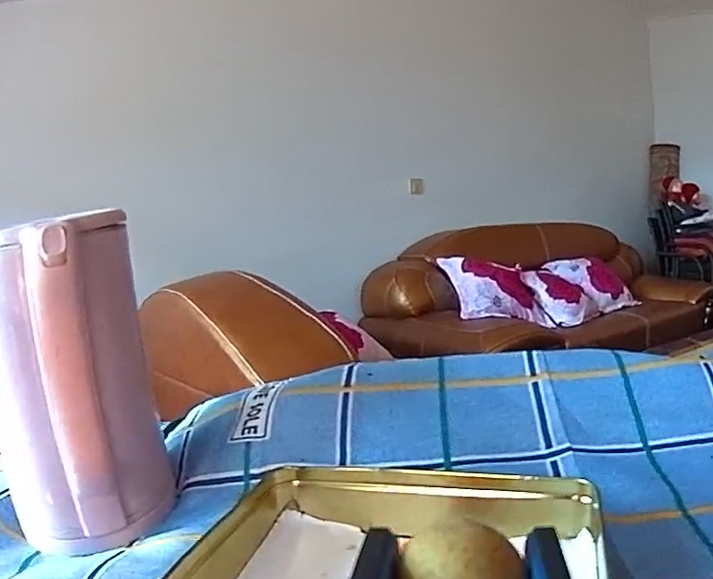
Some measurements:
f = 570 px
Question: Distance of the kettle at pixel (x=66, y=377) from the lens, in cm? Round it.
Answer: about 29 cm

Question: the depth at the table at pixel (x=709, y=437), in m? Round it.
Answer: about 0.37 m

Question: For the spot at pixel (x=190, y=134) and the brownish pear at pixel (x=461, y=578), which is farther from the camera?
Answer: the spot at pixel (x=190, y=134)

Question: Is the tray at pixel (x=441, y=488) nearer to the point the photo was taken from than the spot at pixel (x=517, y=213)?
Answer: yes

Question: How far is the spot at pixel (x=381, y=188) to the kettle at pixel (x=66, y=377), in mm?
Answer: about 2738 mm

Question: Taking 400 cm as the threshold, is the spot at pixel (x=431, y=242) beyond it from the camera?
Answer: no

